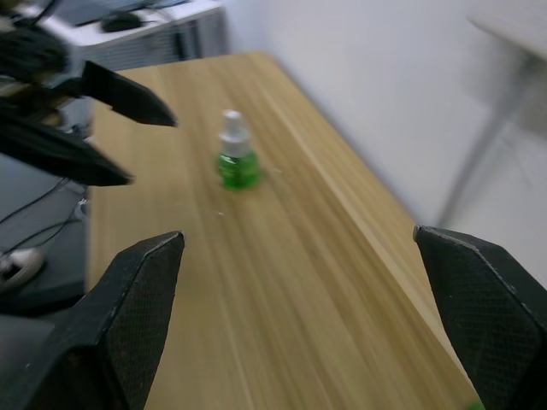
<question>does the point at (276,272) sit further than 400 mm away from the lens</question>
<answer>no</answer>
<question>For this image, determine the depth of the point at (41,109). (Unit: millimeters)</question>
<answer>Close to 211 mm.</answer>
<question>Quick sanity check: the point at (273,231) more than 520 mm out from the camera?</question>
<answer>no</answer>
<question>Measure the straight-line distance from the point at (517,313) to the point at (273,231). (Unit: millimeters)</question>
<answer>Best guess: 277 mm.</answer>
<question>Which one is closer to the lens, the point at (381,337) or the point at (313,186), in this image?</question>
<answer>The point at (381,337) is nearer the lens.</answer>
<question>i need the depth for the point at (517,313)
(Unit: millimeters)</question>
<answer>Somewhere near 62 mm.</answer>
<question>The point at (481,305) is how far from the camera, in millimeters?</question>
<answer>Roughly 72 mm from the viewpoint.</answer>
